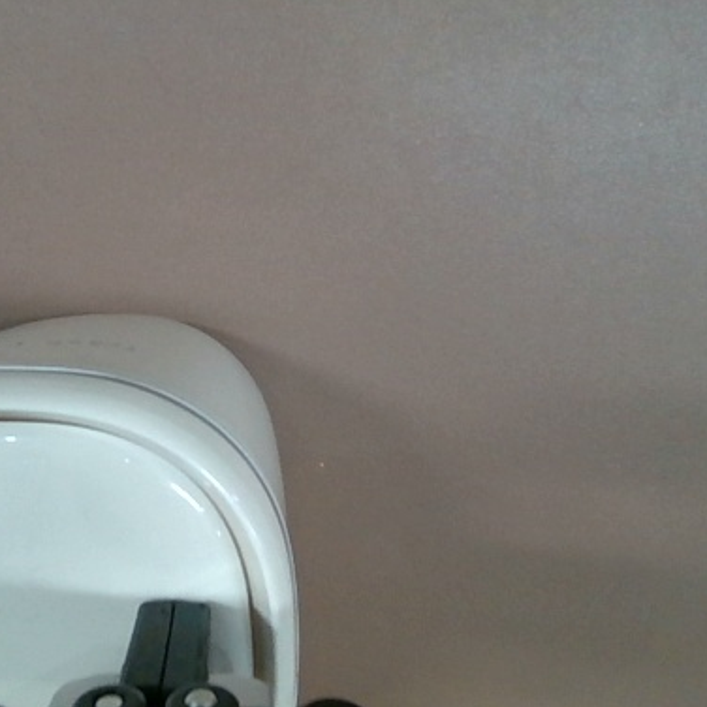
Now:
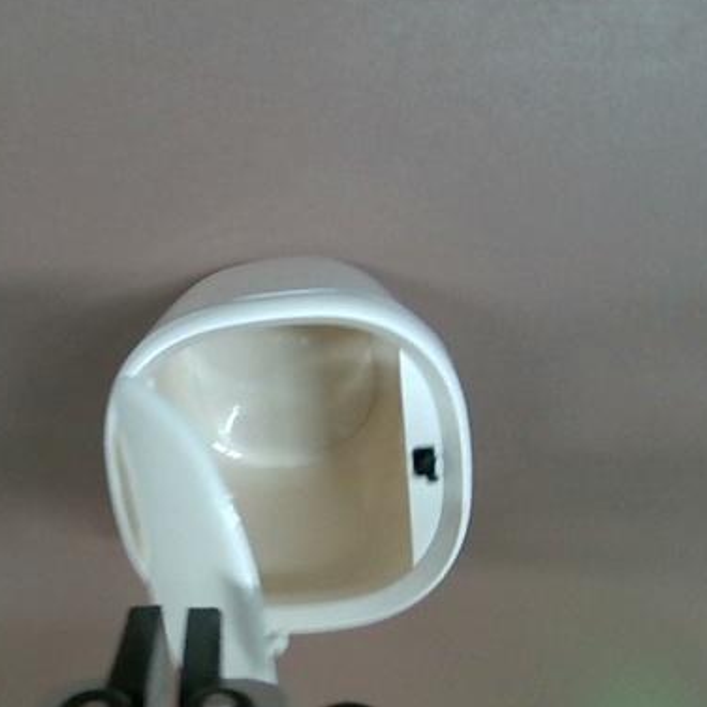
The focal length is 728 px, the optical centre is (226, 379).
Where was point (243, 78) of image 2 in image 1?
[95, 73]
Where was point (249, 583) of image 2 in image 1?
moved
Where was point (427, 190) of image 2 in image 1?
[326, 252]
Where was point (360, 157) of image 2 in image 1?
[240, 196]
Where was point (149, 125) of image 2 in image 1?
out of view
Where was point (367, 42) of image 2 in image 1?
[261, 46]
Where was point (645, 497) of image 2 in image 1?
[578, 684]
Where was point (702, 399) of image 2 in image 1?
[661, 568]
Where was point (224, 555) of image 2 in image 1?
moved
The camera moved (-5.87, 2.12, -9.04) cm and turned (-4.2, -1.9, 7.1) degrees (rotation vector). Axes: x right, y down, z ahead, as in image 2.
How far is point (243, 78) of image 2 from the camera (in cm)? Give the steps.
Match in image 1: (95, 73)
Lens distortion: small
With the camera's turn undone = (95, 73) rotated by (4.2, 1.9, -7.1) degrees = (75, 28)
Disparity in x = 75 - 243 = -168 px
Pixels from centre = 75 - 226 = -151 px
Depth = (focal length * move right - pixels from centre * move ahead) / disparity = (728 * (-5.87) - (-151) * (-9.04)) / (-168) = (-4273.36 - 1365.04) / (-168) = -5638.4 / (-168) = 33.6 cm
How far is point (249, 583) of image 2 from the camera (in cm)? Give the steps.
Match in image 1: it moved, so can't triangulate
Depth by eye ≈ 16.8 cm
